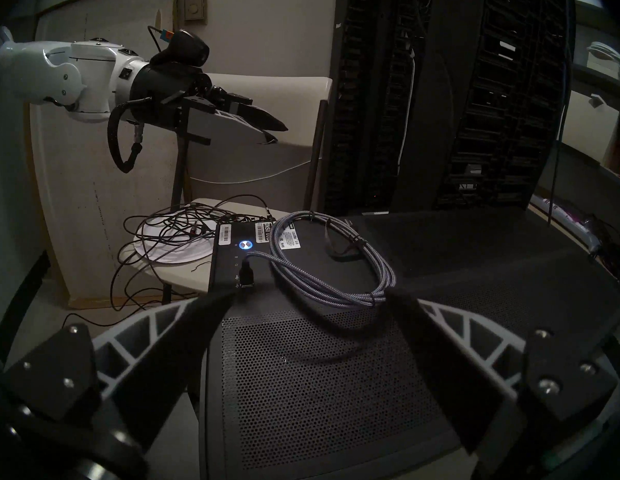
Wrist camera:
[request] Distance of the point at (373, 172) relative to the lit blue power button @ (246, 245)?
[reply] 0.971 m
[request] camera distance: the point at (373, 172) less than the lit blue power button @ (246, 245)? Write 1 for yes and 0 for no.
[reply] 0
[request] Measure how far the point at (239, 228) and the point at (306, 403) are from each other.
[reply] 0.254 m
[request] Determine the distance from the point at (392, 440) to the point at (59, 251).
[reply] 1.355 m
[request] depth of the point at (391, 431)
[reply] 0.173 m
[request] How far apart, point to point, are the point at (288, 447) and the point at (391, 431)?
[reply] 0.077 m
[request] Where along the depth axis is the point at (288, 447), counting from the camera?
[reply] 0.163 m
